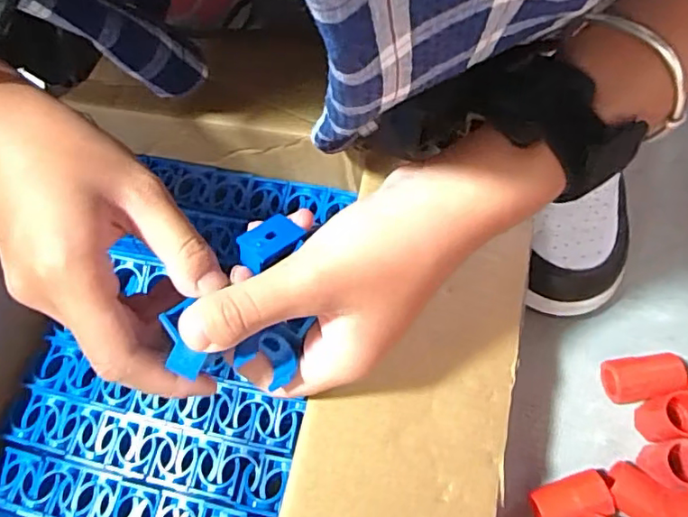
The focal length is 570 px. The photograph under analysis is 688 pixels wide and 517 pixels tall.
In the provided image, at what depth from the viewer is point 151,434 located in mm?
324

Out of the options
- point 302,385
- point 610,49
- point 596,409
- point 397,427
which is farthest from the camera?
point 596,409

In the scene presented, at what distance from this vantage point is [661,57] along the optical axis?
0.20 metres

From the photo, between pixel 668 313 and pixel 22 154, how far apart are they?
0.36m

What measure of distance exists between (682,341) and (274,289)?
0.27 metres

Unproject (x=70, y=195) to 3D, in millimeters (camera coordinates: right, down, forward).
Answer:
(-100, -23, 204)

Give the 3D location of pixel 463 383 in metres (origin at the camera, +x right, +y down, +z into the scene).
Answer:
(0.059, 0.061, 0.279)

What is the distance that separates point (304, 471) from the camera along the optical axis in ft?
0.81

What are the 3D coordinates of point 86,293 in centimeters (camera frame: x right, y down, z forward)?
(-9.2, 1.2, 19.8)

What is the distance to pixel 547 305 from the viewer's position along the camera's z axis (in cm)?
34.0

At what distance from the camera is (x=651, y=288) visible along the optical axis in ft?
1.20

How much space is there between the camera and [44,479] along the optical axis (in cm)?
31.9

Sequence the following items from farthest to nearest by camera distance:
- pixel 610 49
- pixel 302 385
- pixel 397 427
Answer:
pixel 397 427 > pixel 302 385 > pixel 610 49

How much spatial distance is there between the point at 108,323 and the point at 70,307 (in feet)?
0.05

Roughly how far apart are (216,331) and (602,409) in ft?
0.82

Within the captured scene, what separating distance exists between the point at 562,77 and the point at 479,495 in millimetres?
186

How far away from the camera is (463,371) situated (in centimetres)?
28.0

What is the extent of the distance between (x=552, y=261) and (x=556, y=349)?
58mm

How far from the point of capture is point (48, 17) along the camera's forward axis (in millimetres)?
229

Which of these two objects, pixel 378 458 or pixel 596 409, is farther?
pixel 596 409

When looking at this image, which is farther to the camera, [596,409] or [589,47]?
[596,409]

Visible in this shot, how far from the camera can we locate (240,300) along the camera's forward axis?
0.20 meters

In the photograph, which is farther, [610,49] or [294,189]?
[294,189]
